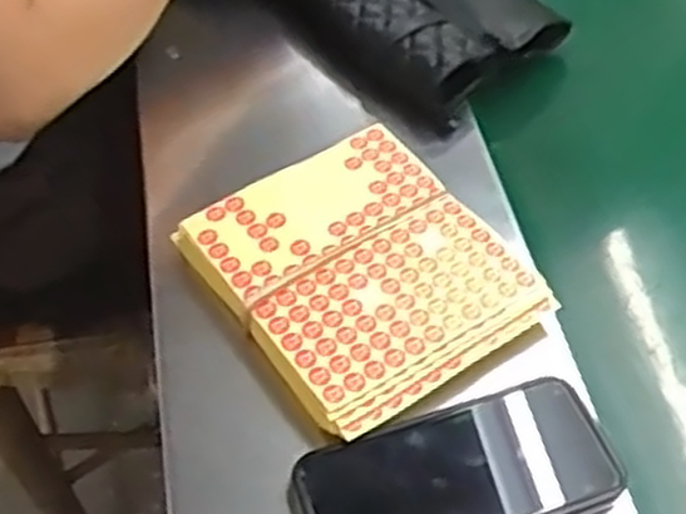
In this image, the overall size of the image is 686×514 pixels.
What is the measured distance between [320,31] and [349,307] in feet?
0.890

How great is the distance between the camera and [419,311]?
0.560 metres

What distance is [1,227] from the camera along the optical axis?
768mm

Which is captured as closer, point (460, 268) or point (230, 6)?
point (460, 268)

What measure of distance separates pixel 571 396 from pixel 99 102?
387mm

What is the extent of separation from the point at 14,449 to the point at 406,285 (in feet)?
2.050

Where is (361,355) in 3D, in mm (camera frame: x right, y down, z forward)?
(11, 56, 543)

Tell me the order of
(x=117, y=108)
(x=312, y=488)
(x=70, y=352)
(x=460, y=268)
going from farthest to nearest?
(x=70, y=352) > (x=117, y=108) > (x=460, y=268) > (x=312, y=488)

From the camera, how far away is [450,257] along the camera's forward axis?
58.8cm

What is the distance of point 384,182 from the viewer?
2.050ft

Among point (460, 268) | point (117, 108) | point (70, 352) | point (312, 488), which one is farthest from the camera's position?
point (70, 352)

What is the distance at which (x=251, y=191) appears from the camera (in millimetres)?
621

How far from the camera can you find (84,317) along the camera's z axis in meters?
0.841

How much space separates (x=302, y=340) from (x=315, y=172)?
0.136m

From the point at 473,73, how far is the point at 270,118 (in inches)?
11.52

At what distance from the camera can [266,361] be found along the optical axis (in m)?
0.560

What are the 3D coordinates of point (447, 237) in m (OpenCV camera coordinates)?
(0.065, -0.012, 0.597)

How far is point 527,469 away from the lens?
1.676ft

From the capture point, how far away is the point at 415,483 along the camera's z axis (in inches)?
19.81

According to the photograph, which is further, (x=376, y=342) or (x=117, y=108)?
(x=117, y=108)

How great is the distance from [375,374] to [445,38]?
285mm

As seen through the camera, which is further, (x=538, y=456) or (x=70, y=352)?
(x=70, y=352)

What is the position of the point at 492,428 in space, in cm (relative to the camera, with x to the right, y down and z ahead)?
(8.1, 9.3, 52.2)
